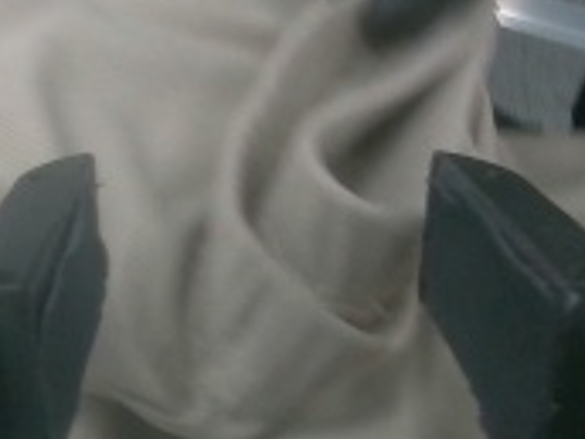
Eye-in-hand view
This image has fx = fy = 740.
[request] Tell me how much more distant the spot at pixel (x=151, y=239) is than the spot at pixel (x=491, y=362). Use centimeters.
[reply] 6.3 centimetres
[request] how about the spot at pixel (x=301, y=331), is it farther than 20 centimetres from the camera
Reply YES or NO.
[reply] NO
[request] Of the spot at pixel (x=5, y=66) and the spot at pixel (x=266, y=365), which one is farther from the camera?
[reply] the spot at pixel (x=5, y=66)
